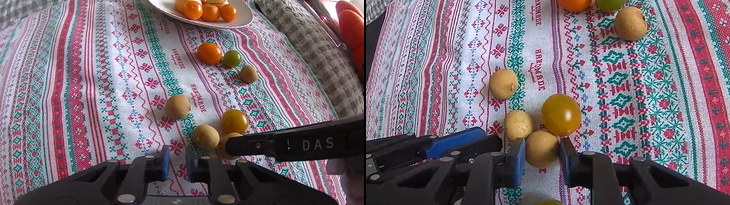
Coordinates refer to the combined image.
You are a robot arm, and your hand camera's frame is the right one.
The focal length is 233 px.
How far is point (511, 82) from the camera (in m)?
0.200
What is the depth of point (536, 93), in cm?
20.2
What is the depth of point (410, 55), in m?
0.347
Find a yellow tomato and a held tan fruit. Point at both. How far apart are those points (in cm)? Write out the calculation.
Yellow tomato: at (561, 115), depth ≈ 15.9 cm
Held tan fruit: at (541, 148), depth ≈ 13.6 cm
Difference in the image plane ≈ 2.2 cm
Depth difference = 15.9 - 13.6 = 2.3 cm
Straight-line distance = √(difference in the image plane² + depth difference²) = √(2.2² + 2.3²) = 3.2 cm
